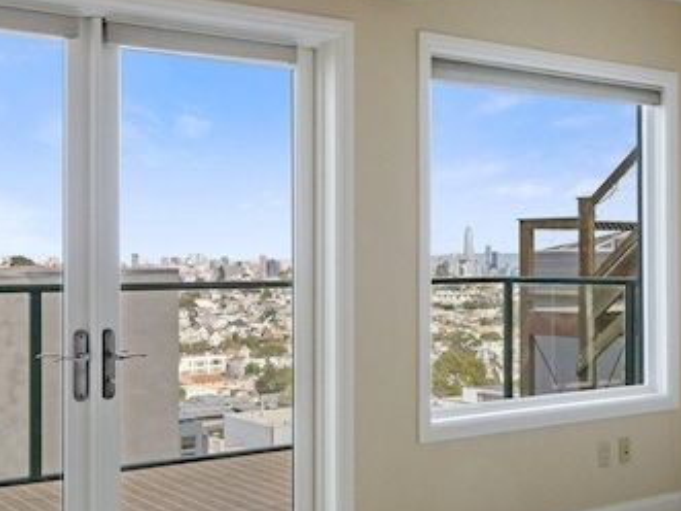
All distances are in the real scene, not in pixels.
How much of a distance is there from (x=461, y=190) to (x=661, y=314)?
4.42 ft

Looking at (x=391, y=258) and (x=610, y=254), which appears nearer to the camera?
(x=391, y=258)

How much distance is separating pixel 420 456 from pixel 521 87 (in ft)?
5.65

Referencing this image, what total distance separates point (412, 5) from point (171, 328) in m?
1.65

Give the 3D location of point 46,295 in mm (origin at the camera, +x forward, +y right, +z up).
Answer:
(3492, -1009, -139)

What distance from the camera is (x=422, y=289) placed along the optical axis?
13.7 ft

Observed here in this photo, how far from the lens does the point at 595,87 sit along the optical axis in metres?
4.84

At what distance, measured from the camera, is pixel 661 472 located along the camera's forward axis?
4.99 metres

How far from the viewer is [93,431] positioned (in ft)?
11.6

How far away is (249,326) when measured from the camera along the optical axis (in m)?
3.91

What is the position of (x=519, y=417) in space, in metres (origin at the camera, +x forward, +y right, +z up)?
(4.46, 0.80, -0.72)

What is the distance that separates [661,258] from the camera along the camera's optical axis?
506cm

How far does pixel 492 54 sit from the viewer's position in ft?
14.5

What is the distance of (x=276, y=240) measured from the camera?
398 centimetres

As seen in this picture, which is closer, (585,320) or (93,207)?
(93,207)

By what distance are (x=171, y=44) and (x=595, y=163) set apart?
7.67 ft

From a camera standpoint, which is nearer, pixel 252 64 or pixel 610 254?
pixel 252 64

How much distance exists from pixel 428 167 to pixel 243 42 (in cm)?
94

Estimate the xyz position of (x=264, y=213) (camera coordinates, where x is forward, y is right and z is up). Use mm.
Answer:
(3949, -296, 164)

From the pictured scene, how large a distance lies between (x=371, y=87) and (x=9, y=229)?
4.93ft

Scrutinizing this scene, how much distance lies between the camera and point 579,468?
4.67 meters
